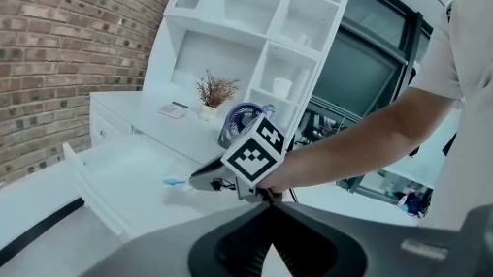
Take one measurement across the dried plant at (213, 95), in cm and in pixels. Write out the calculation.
Actual span ≈ 15.4 cm
Edges: (210, 107), (219, 78)
Apparent span = sqrt((219 - 210)^2 + (107 - 78)^2) = 30 px
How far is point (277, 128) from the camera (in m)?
0.241
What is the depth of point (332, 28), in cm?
60.2
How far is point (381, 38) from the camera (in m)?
1.046
